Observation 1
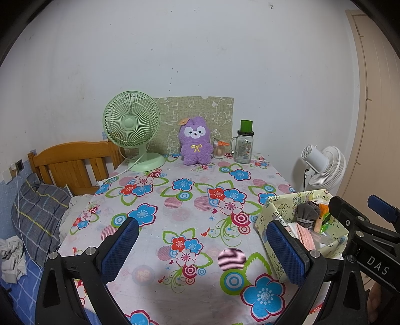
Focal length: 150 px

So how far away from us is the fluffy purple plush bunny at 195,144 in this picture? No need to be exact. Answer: 25 inches
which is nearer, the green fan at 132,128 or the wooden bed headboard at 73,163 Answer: The green fan
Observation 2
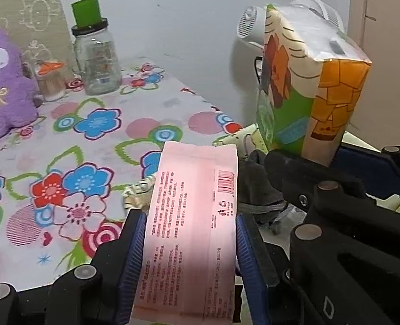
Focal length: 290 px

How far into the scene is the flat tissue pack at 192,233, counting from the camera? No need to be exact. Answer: 5 inches
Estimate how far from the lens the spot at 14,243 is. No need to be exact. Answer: 11 inches
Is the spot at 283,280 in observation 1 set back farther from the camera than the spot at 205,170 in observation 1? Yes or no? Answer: No
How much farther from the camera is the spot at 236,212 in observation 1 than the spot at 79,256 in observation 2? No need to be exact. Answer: 5 inches
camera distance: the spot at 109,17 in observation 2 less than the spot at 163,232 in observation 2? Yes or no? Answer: No
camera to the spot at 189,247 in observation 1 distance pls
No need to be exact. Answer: 12 inches
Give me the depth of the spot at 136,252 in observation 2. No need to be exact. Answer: 4 inches
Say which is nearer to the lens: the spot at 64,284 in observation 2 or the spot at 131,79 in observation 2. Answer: The spot at 64,284 in observation 2
